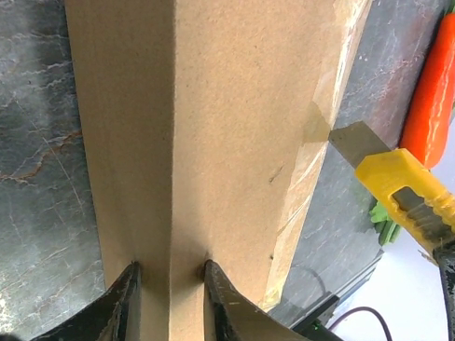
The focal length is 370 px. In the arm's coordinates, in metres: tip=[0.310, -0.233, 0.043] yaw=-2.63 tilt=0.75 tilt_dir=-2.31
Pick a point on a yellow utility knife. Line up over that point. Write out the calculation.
Yellow utility knife: pixel (419, 203)
Going straight down, the gripper lands at: (171, 271)
Gap right in the picture ≈ 0.077 m
Gap up in the picture ≈ 0.027 m
Picture right, in the arm's axes = (cos(yaw), sin(yaw)) = (cos(-2.63), sin(-2.63)) = (-0.872, -0.490)
Picture up, in the arm's axes = (-sin(yaw), cos(yaw)) = (0.490, -0.872)
Move = gap right × picture right + gap up × picture up = 0.077 × (-0.872, -0.490) + 0.027 × (0.490, -0.872) = (-0.054, -0.061) m
New position = tip + move = (0.310, -0.233) + (-0.054, -0.061) = (0.256, -0.294) m
Distance to move = √((-0.054)² + (-0.061)²) = 0.081 m
Lined up to begin with (within 0.02 m)? 0.081 ≥ 0.02, so no
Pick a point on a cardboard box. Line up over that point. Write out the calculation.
Cardboard box: pixel (197, 89)
Going straight down, the gripper lands at: (171, 271)
Gap right in the picture ≈ -0.005 m (measured in the arm's xy plane; from this camera angle, the point appears right of the landing spot)
Gap up in the picture ≈ 0.077 m
Picture right, in the arm's axes = (cos(yaw), sin(yaw)) = (cos(-2.63), sin(-2.63)) = (-0.872, -0.490)
Picture up, in the arm's axes = (-sin(yaw), cos(yaw)) = (0.490, -0.872)
Move = gap right × picture right + gap up × picture up = -0.005 × (-0.872, -0.490) + 0.077 × (0.490, -0.872) = (0.042, -0.065) m
New position = tip + move = (0.310, -0.233) + (0.042, -0.065) = (0.352, -0.298) m
Distance to move = √(0.042² + (-0.065)²) = 0.077 m
Lined up to begin with (within 0.02 m)? 0.077 ≥ 0.02, so no
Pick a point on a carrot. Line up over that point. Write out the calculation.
Carrot: pixel (431, 106)
Going straight down, the gripper lands at: (171, 271)
Gap right in the picture ≈ 0.356 m
Gap up in the picture ≈ -0.021 m (measured in the arm's xy plane; from this camera angle, the point appears above the landing spot)
Picture right, in the arm's axes = (cos(yaw), sin(yaw)) = (cos(-2.63), sin(-2.63)) = (-0.872, -0.490)
Picture up, in the arm's axes = (-sin(yaw), cos(yaw)) = (0.490, -0.872)
Move = gap right × picture right + gap up × picture up = 0.356 × (-0.872, -0.490) + (-0.021) × (0.490, -0.872) = (-0.321, -0.156) m
New position = tip + move = (0.310, -0.233) + (-0.321, -0.156) = (-0.011, -0.389) m
Distance to move = √((-0.321)² + (-0.156)²) = 0.357 m
Lined up to begin with (within 0.02 m)? 0.357 ≥ 0.02, so no
